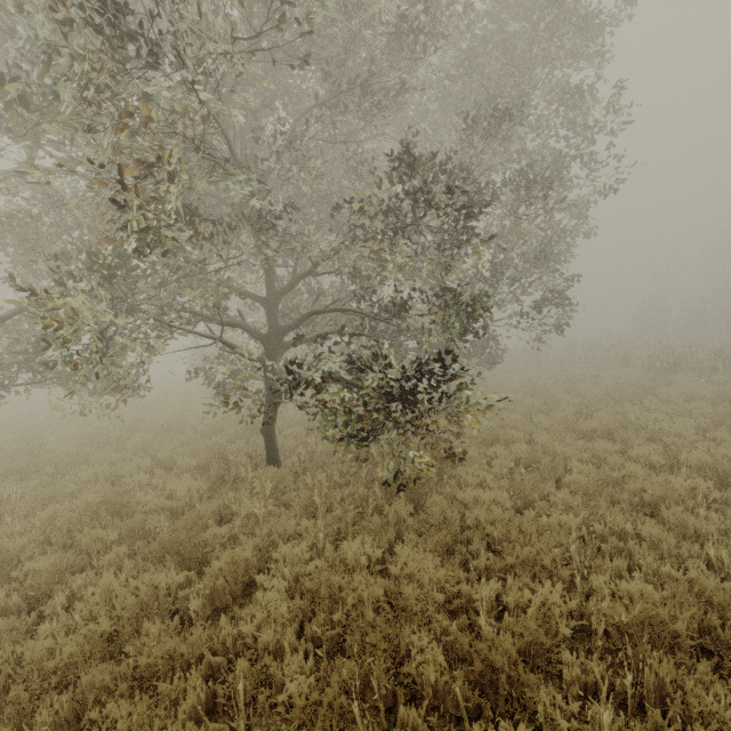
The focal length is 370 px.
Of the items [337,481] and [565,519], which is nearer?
[565,519]

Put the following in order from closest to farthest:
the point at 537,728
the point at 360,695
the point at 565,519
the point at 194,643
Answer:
the point at 537,728 → the point at 360,695 → the point at 194,643 → the point at 565,519

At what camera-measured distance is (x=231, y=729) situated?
10.2 ft

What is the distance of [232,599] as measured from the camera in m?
4.72

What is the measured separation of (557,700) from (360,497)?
3.47 metres

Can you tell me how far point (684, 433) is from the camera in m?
8.70

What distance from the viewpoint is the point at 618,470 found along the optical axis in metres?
7.46

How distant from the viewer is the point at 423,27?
6.82 meters

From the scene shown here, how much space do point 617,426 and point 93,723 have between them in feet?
36.8

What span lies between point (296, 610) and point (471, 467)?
5.10 metres

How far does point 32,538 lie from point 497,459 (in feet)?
28.5

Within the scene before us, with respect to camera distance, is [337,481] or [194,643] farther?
[337,481]

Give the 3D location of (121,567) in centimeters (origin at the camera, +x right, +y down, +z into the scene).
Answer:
(-355, 293, 532)

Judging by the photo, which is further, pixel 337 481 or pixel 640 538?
pixel 337 481

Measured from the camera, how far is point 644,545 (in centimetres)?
462

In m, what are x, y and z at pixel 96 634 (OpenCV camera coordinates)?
(-2.70, 2.70, 3.66)

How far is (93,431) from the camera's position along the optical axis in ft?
40.8

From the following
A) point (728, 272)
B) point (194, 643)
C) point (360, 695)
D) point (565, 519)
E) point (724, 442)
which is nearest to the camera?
point (360, 695)

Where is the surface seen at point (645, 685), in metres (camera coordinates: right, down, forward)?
(2.30, 2.63, 3.00)

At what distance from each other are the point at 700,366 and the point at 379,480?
1998 centimetres

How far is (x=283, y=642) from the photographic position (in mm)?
3670

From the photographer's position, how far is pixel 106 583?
4547 mm

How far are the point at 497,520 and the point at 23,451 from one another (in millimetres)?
12932
